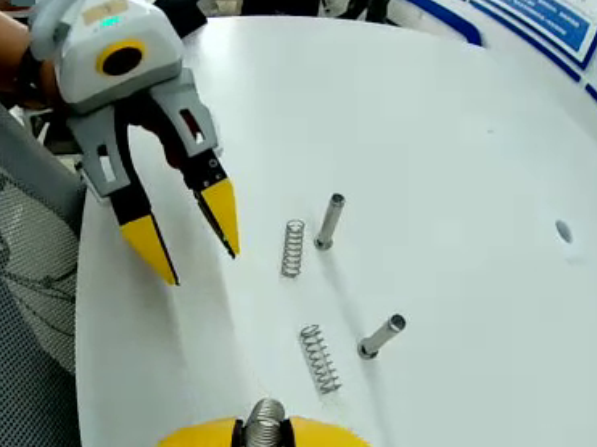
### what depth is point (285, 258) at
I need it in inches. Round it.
About 11 inches.

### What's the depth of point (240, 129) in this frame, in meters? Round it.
It's about 0.39 meters away.

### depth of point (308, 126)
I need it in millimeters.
I'd say 411 millimeters.

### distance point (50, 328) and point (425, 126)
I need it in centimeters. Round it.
Around 52 centimeters.

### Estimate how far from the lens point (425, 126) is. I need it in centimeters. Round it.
Maybe 46 centimeters.

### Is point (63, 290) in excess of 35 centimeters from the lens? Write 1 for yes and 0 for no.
0

